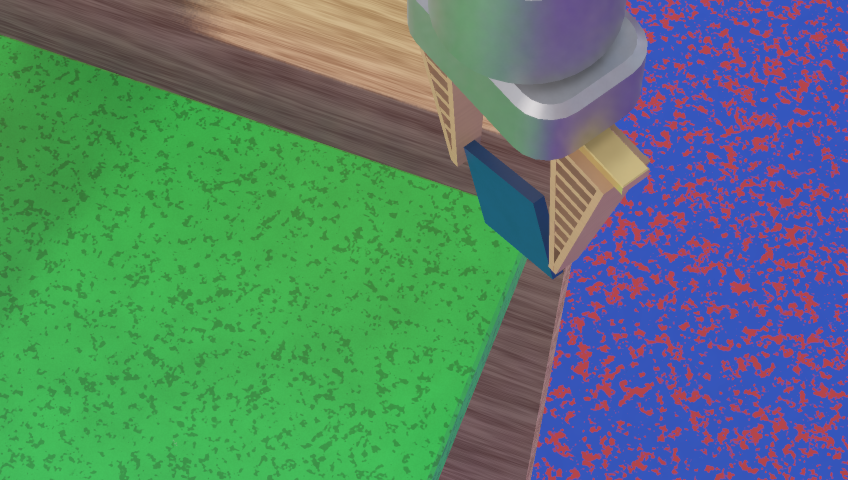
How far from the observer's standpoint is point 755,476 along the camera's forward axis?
169.5 centimetres

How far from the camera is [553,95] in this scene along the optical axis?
2.581 ft

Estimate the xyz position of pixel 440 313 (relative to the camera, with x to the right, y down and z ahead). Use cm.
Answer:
(0.8, 3.6, 106.3)

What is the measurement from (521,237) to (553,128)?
162mm

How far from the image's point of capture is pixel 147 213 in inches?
42.69

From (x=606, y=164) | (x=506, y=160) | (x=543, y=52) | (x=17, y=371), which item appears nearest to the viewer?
(x=543, y=52)

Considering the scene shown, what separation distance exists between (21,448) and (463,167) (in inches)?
11.51

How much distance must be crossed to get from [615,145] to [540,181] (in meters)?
0.338

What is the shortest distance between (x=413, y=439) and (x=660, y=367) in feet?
2.406

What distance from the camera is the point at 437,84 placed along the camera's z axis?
2.997 ft

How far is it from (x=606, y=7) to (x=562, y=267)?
189mm

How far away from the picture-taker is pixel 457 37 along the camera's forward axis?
777mm

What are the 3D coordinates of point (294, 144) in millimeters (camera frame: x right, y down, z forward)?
(-65, -48, 1107)

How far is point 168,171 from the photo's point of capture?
1.097 m

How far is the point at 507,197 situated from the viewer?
0.935 meters

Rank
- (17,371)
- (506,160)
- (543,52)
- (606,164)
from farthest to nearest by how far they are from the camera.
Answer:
(506,160)
(17,371)
(606,164)
(543,52)

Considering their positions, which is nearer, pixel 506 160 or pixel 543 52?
pixel 543 52

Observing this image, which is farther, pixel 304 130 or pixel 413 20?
pixel 304 130

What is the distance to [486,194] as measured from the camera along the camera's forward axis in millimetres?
955

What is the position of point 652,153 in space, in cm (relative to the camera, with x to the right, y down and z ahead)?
(19.1, -7.2, 183.4)

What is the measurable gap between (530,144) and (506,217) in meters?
0.148

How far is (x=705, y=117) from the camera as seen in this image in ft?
6.079
